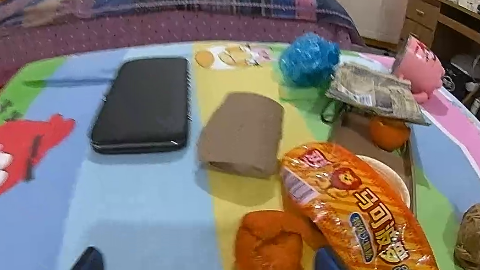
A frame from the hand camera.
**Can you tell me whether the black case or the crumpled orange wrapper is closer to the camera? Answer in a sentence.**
Comparing the black case and the crumpled orange wrapper, the smaller distance from the camera belongs to the crumpled orange wrapper.

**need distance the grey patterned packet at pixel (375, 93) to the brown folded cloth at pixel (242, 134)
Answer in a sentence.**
A straight line from the grey patterned packet to the brown folded cloth would be 15.1 cm long.

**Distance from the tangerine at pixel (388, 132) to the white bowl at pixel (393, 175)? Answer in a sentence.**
The segment joining the white bowl and the tangerine has a length of 6.1 cm.

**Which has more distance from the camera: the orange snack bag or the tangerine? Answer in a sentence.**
In terms of distance to the camera, between the tangerine and the orange snack bag the larger belongs to the tangerine.

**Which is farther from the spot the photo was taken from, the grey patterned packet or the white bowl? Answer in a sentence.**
Comparing the white bowl and the grey patterned packet, the more distant object is the grey patterned packet.

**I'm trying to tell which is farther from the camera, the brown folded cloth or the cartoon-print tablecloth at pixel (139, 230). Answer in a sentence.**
Of the pair the brown folded cloth and the cartoon-print tablecloth, the one farther out is the brown folded cloth.

